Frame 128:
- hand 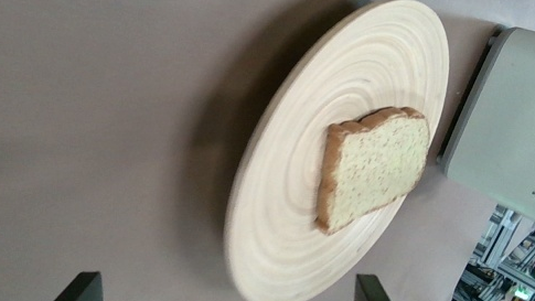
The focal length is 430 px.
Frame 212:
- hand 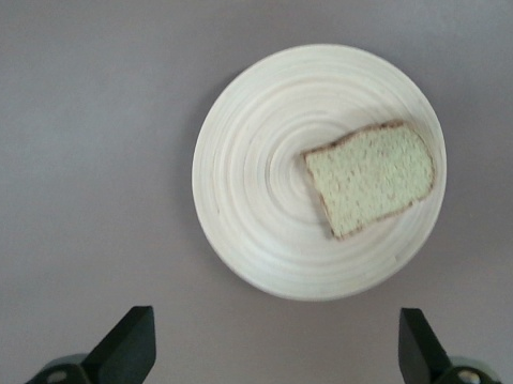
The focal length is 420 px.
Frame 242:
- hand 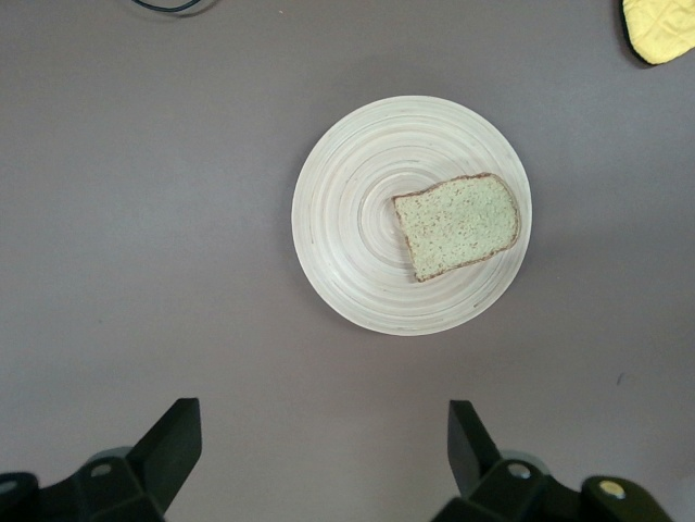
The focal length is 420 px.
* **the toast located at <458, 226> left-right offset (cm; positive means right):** 15
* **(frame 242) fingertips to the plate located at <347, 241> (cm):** 41
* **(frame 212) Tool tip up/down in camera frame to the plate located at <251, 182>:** up
